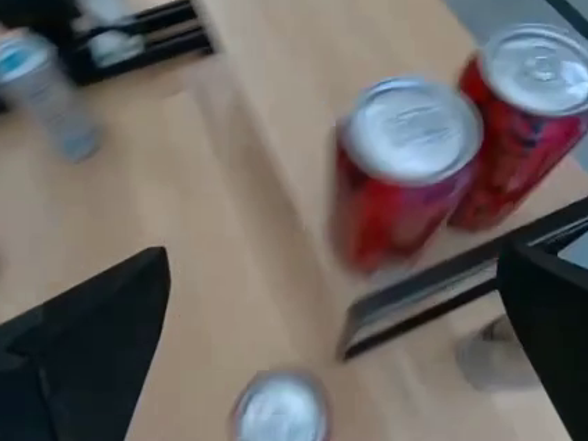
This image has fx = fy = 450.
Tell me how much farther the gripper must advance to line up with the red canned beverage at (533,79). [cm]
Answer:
10.6 cm.
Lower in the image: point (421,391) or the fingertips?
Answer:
Point (421,391).
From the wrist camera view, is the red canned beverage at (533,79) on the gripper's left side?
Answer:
No.
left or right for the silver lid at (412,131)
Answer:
Right.
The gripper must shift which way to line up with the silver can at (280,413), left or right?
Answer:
Left.
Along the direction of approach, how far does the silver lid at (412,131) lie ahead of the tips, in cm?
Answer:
9.0 cm.
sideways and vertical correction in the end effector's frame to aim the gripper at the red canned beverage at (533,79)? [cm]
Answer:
9.4 cm to the right / 3.6 cm up.
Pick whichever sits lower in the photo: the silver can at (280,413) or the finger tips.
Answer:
The silver can at (280,413).
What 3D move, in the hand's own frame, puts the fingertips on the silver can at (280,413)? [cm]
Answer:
1.8 cm to the left / 16.1 cm down / 11.4 cm forward.
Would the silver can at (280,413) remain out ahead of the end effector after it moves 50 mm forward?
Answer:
Yes.
